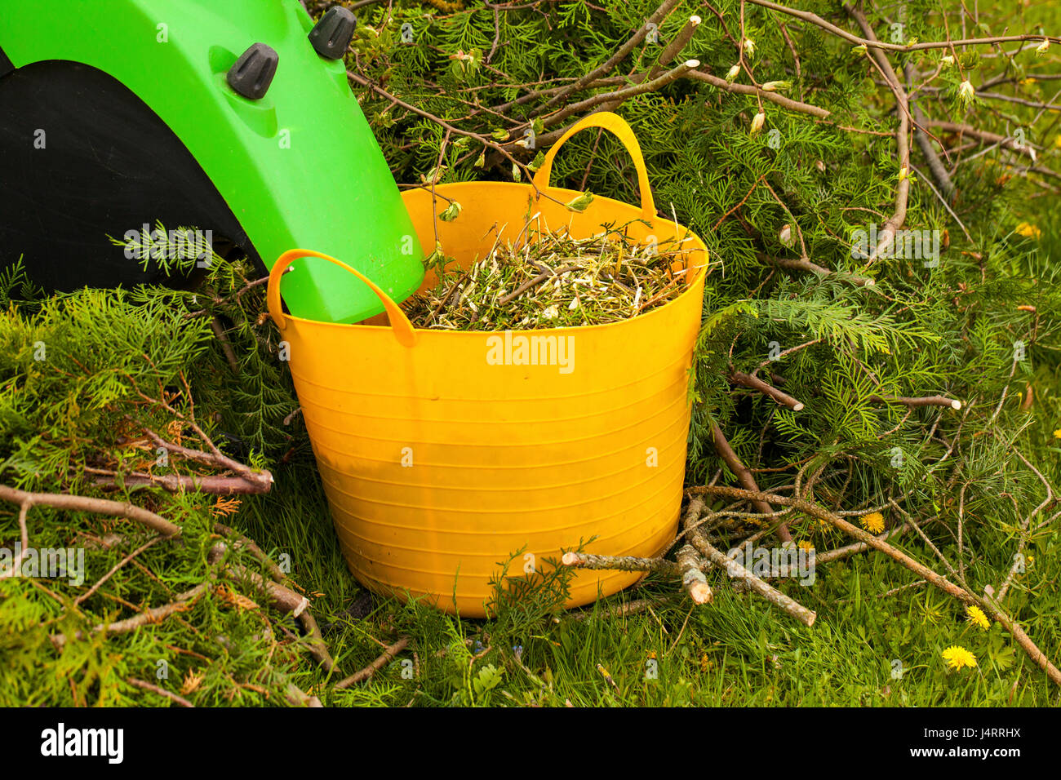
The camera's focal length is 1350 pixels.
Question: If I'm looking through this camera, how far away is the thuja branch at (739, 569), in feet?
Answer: 4.6

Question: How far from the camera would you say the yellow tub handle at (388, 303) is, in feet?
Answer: 4.2

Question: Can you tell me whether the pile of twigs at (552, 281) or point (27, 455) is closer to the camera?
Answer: point (27, 455)

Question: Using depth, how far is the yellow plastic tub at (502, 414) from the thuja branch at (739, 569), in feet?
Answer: 1.0

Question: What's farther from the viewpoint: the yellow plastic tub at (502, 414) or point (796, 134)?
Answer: point (796, 134)

